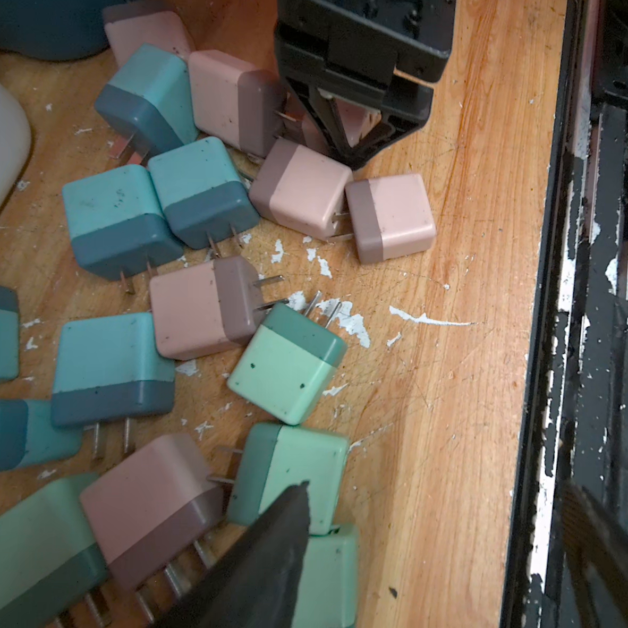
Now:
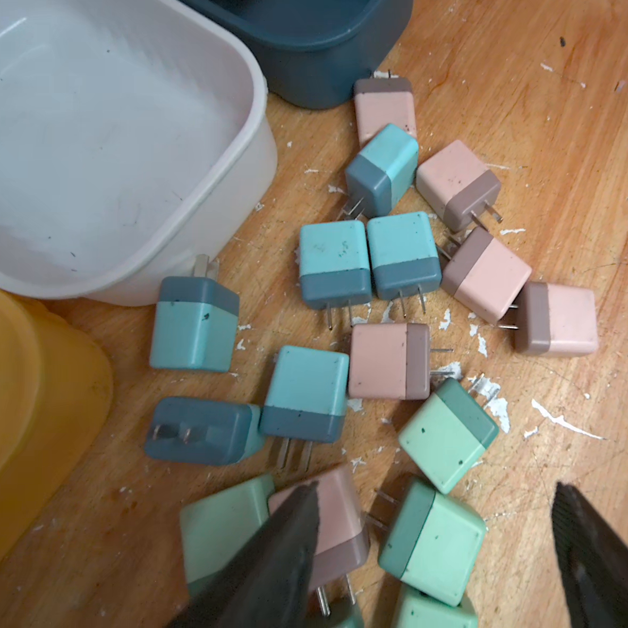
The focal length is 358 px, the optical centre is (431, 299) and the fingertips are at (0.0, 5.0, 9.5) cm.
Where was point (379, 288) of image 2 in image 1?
[176, 233]
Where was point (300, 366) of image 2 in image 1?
[87, 339]
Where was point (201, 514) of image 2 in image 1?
out of view
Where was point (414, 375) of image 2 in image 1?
[232, 311]
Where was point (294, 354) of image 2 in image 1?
[78, 328]
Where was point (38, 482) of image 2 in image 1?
out of view
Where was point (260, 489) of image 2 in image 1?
[66, 489]
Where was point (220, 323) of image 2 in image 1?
out of view
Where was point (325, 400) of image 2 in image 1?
[126, 367]
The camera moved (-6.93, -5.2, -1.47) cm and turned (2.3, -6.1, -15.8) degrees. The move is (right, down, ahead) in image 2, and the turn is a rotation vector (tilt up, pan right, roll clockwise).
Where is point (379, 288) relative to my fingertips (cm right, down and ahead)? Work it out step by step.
In image 1: (176, 233)
Lens distortion: small
Corrected for the turn = (176, 233) rotated by (-2.3, 6.1, 15.8) degrees = (254, 194)
Disparity in x = 254 - 379 = -125 px
Pixels from centre = 254 - 431 = -177 px
Depth = (focal length · move right - pixels from centre · move ahead) / disparity = (358 · (-6.93) - (-177) · (-1.47)) / (-125) = (-2480.94 - 260.19) / (-125) = -2741.13 / (-125) = 21.9 cm
Right of the camera = (x - centre x) · depth / focal length = (379 - 431) · 21.9 / 358 = -3.2 cm
Down from the camera = (y - centre y) · depth / focal length = (288 - 299) · 21.9 / 358 = -0.7 cm
Offset = (right, down, depth) - fingertips = (-3.2, -0.7, 21.9) - (0.0, 5.0, 9.5) = (-3.2, -5.7, 12.4) cm
Would the fingertips close on that exact spot? no
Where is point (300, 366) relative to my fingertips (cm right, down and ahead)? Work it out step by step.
In image 1: (87, 339)
Lens distortion: small
Corrected for the turn = (87, 339) rotated by (-2.3, 6.1, 15.8) degrees = (153, 267)
Disparity in x = 153 - 300 = -147 px
Pixels from centre = 153 - 431 = -278 px
Depth = (focal length · move right - pixels from centre · move ahead) / disparity = (358 · (-6.93) - (-278) · (-1.47)) / (-147) = (-2480.94 - 408.66) / (-147) = -2889.6 / (-147) = 19.7 cm
Right of the camera ≈ -7.2 cm
Down from the camera ≈ 3.5 cm
Offset = (right, down, depth) - fingertips = (-7.2, 3.5, 19.7) - (0.0, 5.0, 9.5) = (-7.2, -1.5, 10.2) cm
Would the fingertips close on that exact spot? no
